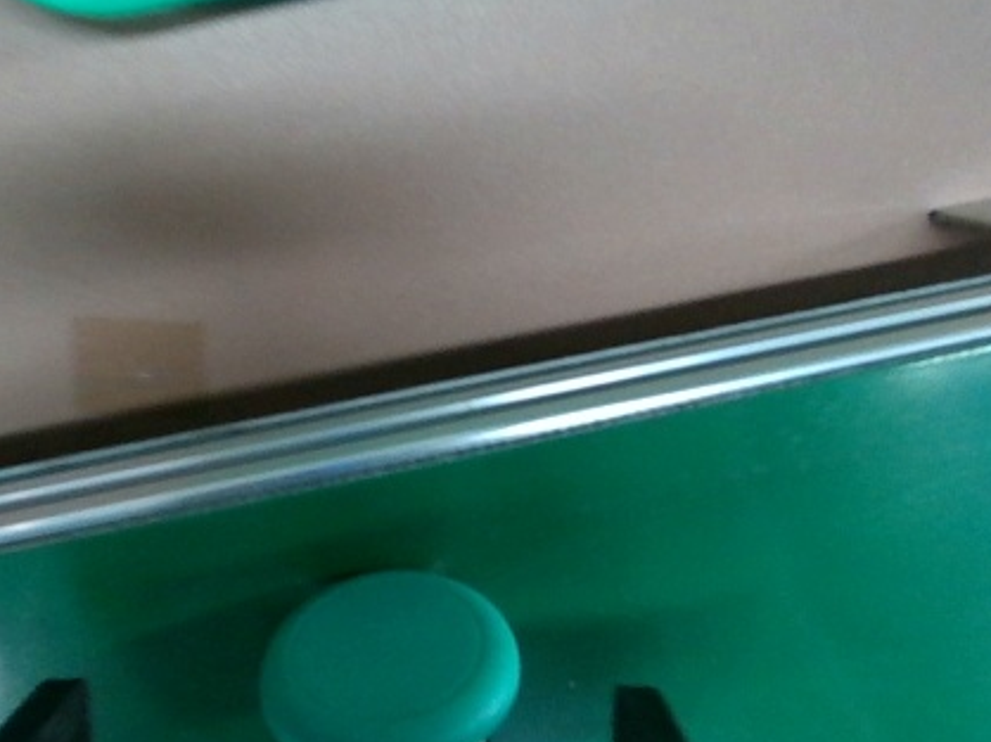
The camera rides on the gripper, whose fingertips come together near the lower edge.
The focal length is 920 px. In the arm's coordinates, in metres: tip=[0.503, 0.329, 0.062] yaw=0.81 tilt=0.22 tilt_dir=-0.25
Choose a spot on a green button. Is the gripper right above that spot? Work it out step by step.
Green button: pixel (392, 672)
Where the gripper would land: (360, 712)
Offset right in the image ≈ 0.005 m
Offset up in the image ≈ 0.016 m
Image right, in the arm's axes = (cos(yaw), sin(yaw)) = (cos(0.81), sin(0.81)) = (0.689, 0.724)
Image up, in the arm's axes = (-sin(yaw), cos(yaw)) = (-0.724, 0.689)
Move = offset right × image right + offset up × image up = 0.005 × (0.689, 0.724) + 0.016 × (-0.724, 0.689) = (-0.008, 0.015) m
Target = tip + move = (0.503, 0.329) + (-0.008, 0.015) = (0.495, 0.344) m
Length of the move = √((-0.008)² + 0.015²) = 0.017 m
Lined up (within 0.02 m)? 0.017 < 0.02, so yes
